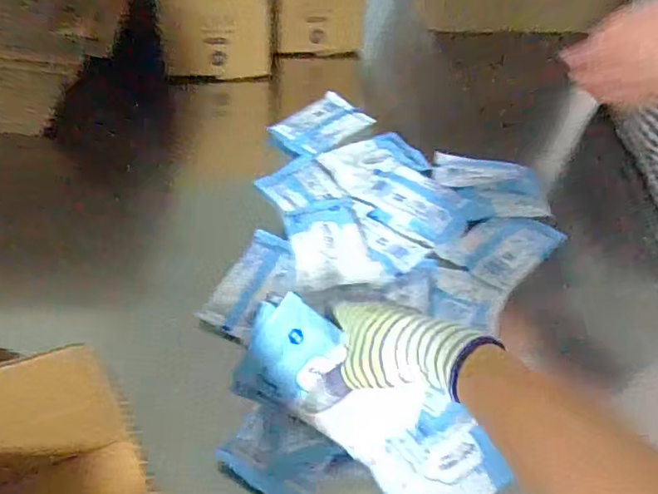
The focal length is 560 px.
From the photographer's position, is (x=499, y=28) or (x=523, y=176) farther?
(x=499, y=28)

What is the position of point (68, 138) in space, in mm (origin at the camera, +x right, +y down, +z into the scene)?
(-370, -154, 797)

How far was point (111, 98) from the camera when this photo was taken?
2.707ft

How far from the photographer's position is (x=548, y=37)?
1.126 meters

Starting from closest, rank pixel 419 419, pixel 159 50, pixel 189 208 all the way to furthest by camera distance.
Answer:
pixel 419 419 < pixel 159 50 < pixel 189 208

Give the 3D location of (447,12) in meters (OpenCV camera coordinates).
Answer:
(0.239, -0.474, 1.133)

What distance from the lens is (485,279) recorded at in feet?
2.083

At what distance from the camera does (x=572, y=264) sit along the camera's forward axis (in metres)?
0.902

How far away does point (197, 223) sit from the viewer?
37.42 inches

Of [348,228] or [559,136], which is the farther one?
[559,136]

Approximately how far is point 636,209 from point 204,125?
67.3 centimetres

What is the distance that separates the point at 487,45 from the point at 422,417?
0.907 meters

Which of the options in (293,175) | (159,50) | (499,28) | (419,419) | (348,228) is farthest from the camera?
(499,28)

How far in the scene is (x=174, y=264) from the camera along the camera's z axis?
0.953 m

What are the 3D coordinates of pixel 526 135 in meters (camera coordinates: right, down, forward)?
(0.423, -0.240, 1.203)

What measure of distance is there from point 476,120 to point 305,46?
1.446 ft

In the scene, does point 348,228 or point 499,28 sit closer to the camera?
point 348,228

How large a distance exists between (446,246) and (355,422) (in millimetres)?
257

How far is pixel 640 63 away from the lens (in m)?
0.564

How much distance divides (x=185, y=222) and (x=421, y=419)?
58.3cm

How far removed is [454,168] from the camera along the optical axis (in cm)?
76.3

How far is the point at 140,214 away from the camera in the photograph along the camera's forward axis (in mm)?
900

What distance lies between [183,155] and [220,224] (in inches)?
5.29
